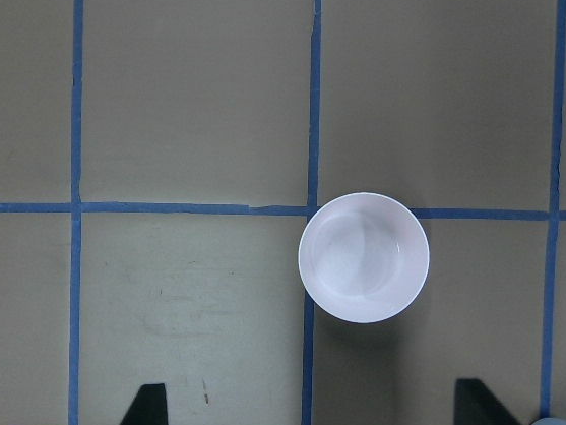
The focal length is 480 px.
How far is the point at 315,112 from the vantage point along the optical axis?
0.477 m

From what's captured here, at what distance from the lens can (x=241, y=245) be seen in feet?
1.593

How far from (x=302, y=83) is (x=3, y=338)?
40.9 cm

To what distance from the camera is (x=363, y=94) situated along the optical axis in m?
0.476

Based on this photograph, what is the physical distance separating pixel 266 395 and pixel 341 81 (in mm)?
330

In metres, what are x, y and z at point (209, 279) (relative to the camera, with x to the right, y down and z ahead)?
(-0.075, 0.069, 0.488)

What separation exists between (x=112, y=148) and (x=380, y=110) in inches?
10.75

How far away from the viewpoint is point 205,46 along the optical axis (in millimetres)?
475

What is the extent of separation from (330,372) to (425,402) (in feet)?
0.337

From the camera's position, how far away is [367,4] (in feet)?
1.543

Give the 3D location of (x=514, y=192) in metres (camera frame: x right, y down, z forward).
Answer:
(0.232, -0.020, 0.480)

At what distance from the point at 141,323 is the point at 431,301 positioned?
0.300m

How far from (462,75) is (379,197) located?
0.153 meters

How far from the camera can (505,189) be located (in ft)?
1.573

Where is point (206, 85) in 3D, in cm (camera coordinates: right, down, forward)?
(-7.6, -12.7, 47.7)

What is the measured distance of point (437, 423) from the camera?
19.40 inches

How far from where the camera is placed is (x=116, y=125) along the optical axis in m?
0.480

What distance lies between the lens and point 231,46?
0.474 meters
